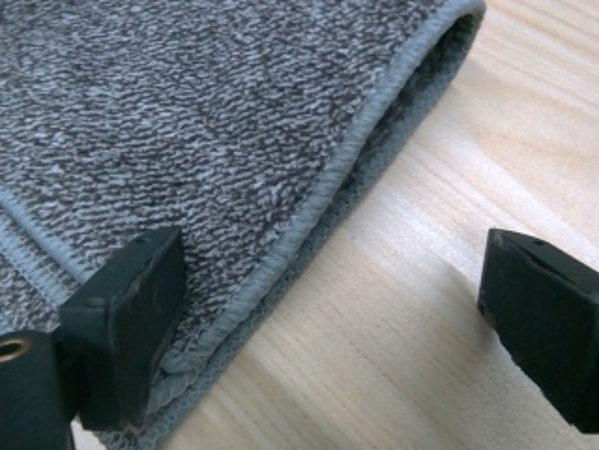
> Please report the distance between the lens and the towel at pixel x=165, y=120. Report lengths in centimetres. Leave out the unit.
9.5
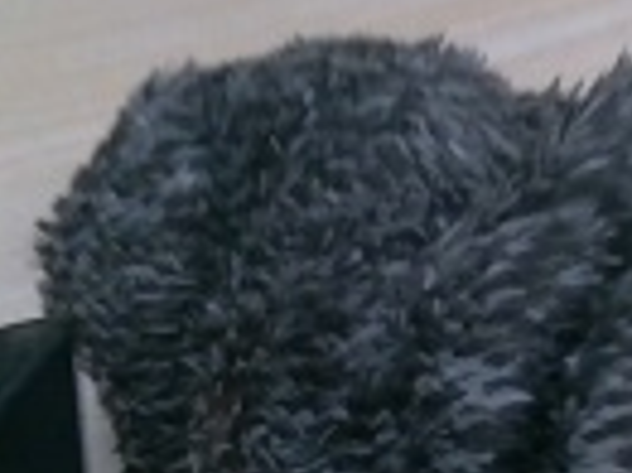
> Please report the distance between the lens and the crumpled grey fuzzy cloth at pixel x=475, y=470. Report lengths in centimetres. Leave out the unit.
8.2
